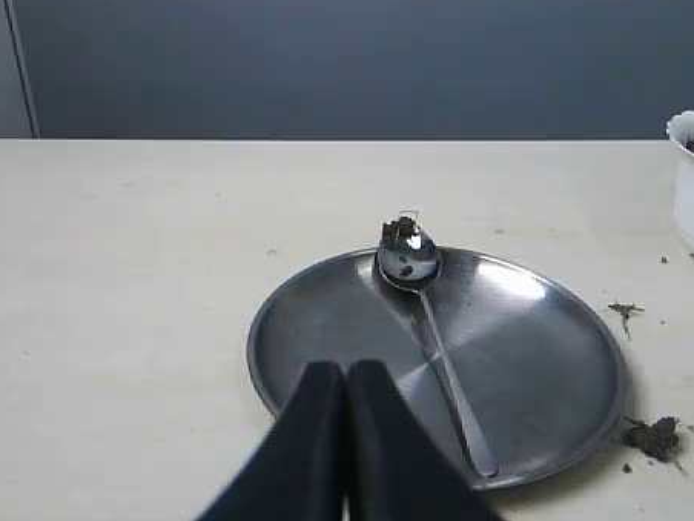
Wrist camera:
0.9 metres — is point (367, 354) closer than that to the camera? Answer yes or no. Yes
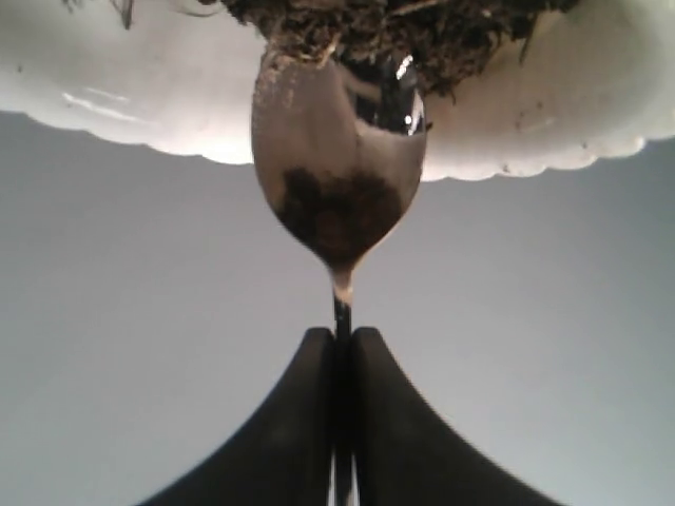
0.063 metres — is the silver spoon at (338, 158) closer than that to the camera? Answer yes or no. No
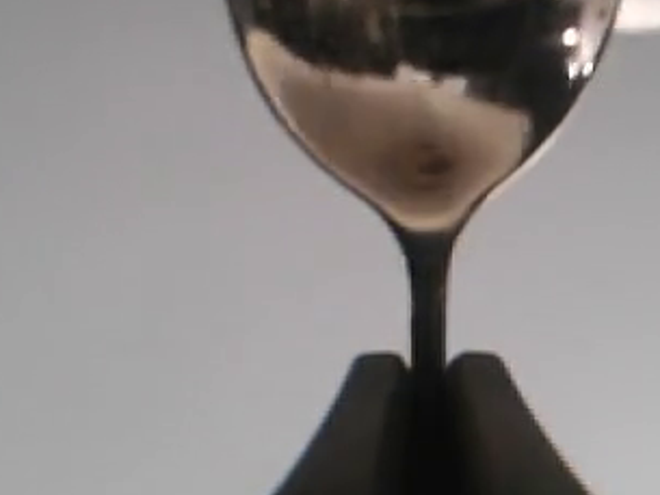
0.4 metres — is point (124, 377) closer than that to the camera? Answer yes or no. No
